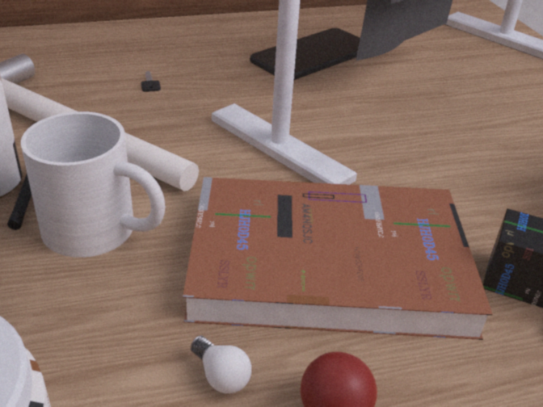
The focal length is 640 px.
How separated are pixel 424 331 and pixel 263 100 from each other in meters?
0.333

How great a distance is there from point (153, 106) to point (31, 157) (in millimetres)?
242

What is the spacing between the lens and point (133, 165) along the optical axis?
436 millimetres

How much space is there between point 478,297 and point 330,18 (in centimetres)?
54.4

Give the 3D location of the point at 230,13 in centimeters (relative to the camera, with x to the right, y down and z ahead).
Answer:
(-5.6, -25.9, 86.4)

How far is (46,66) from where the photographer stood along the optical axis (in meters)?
0.712

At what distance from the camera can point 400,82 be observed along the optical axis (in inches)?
28.34

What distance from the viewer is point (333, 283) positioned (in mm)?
425

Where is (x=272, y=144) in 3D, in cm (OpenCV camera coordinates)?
(0.1, -5.4, 58.2)

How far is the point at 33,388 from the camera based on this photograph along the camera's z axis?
0.241 meters

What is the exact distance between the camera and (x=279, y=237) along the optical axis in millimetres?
460

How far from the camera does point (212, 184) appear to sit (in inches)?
19.94

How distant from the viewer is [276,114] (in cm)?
56.5

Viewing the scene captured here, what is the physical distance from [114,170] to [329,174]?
193 millimetres

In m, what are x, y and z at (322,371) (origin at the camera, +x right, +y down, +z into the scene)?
(0.027, 0.091, 0.349)

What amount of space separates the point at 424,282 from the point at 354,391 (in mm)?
117

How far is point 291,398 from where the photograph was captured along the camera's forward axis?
380mm
